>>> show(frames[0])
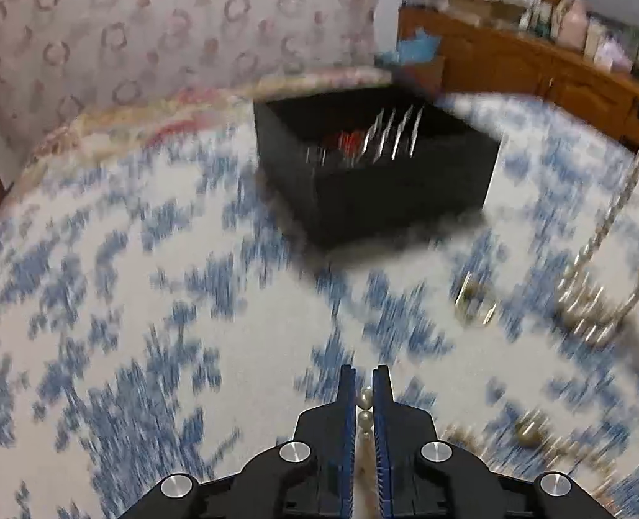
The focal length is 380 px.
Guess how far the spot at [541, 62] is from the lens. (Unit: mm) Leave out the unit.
1217
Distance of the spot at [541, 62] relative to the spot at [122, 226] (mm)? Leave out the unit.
1616
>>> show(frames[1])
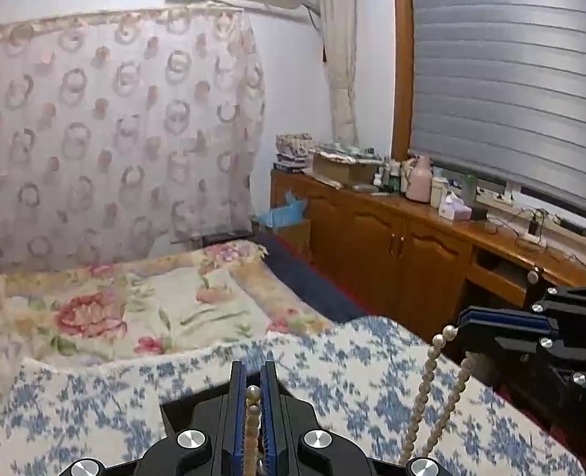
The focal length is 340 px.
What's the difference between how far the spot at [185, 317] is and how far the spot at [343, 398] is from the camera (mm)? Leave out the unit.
633
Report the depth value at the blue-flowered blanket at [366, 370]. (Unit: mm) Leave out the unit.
452
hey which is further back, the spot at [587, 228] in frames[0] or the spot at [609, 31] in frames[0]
spot at [609, 31] in frames[0]
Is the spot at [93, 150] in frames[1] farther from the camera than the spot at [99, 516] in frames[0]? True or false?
True.
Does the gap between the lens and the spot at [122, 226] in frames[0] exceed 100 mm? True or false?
True.
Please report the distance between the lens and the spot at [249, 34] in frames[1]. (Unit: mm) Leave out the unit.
2016
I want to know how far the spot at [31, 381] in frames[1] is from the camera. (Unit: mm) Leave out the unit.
561
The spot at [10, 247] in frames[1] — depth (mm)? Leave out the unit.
1515
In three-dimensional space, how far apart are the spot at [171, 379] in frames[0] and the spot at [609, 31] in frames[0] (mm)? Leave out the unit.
2071
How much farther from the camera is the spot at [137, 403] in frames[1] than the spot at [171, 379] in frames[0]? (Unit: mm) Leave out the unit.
186
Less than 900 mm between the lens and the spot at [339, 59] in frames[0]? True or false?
False.
